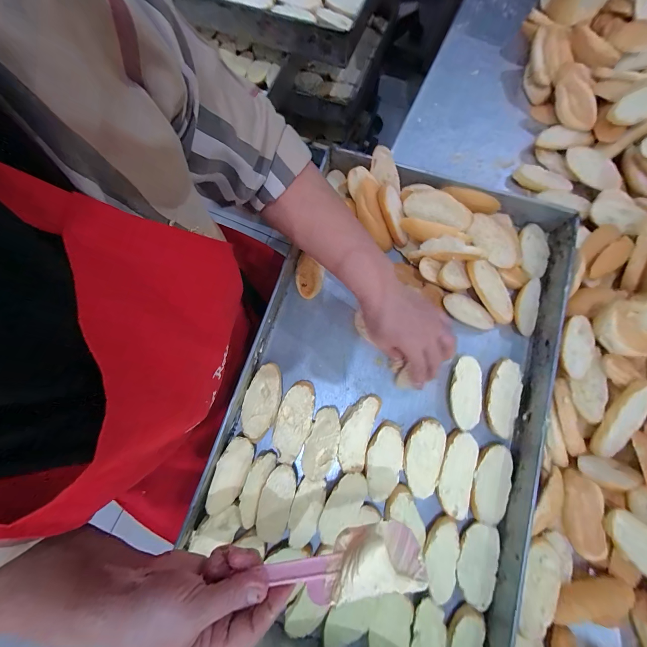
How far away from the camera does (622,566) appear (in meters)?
0.316

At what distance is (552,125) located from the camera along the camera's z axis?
1.550 ft

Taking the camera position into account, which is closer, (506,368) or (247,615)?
(247,615)

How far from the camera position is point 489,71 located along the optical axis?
51.9 cm

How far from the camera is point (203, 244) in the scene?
0.205 meters

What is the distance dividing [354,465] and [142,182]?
35.0 centimetres

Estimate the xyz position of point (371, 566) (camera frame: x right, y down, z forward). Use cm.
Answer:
(3.6, 18.4, 21.2)

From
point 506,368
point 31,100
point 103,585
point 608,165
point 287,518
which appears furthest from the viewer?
point 608,165

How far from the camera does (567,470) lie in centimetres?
33.3

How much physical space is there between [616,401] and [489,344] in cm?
14.4

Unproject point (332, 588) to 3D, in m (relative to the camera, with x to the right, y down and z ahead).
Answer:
(0.007, 0.206, 0.218)

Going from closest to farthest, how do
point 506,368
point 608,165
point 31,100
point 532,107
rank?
point 31,100, point 506,368, point 608,165, point 532,107

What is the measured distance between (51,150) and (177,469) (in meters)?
0.389

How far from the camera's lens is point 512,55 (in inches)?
20.36

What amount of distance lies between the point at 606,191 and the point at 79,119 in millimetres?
622

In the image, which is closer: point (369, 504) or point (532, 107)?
point (369, 504)

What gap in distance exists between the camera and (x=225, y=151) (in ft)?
0.736

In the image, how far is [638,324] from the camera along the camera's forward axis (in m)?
0.340

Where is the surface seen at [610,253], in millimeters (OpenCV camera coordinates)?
(376, -92, 366)

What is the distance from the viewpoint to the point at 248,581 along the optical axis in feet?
0.737

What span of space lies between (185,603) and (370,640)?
24.1cm

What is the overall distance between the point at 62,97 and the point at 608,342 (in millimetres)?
511

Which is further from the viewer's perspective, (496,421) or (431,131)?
(431,131)
